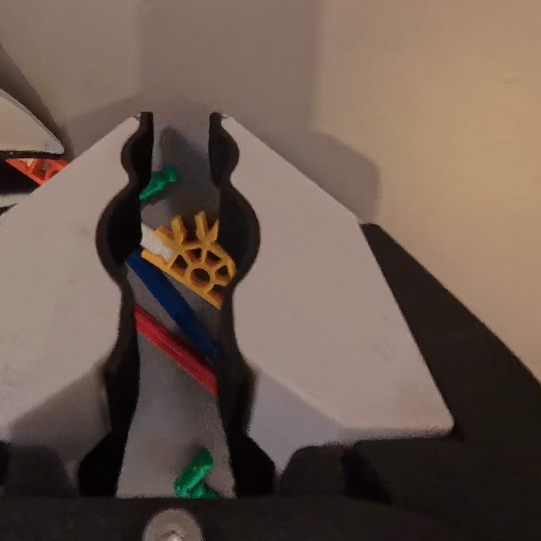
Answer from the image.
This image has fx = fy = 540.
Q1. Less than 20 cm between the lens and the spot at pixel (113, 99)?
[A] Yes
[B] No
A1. A

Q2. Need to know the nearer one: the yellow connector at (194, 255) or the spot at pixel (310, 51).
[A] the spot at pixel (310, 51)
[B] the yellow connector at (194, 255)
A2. A

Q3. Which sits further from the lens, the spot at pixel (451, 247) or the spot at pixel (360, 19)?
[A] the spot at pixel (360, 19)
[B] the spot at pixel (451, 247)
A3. B

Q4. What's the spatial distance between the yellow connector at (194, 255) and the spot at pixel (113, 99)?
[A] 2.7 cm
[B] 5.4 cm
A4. B

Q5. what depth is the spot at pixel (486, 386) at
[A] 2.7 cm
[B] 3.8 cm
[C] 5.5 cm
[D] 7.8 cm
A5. D

